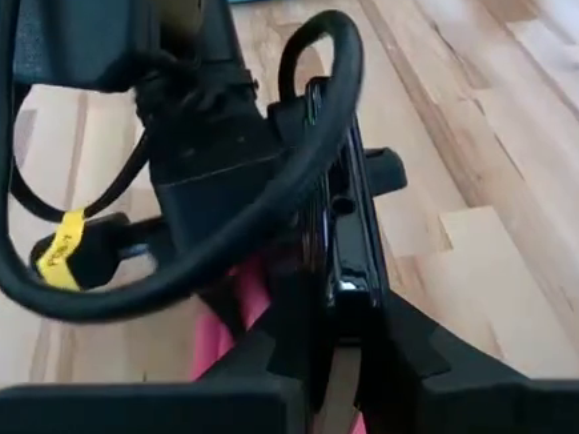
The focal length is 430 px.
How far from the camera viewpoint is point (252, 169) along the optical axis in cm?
16.7

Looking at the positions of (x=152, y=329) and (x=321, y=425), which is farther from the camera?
(x=152, y=329)

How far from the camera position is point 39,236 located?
1.013ft

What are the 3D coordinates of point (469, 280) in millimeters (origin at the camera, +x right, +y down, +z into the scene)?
(120, 42, 288)

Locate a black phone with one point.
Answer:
[336,249]

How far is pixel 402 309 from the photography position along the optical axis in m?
0.081

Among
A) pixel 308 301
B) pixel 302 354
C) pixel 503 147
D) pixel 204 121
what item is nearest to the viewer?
pixel 302 354

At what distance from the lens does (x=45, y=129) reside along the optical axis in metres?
0.379

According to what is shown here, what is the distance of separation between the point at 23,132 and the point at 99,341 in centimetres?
22.1

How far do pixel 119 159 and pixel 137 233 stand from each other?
15.3 centimetres

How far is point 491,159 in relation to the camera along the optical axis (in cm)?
35.8

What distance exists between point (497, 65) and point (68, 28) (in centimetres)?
42.6

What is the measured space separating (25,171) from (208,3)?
236mm

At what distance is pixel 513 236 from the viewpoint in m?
0.309

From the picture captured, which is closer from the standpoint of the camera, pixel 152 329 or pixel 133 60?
pixel 133 60

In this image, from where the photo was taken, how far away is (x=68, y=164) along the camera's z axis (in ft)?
1.159

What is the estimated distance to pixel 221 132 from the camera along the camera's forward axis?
184 mm

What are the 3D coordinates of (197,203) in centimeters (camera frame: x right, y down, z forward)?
(-3.5, -0.5, 16.7)
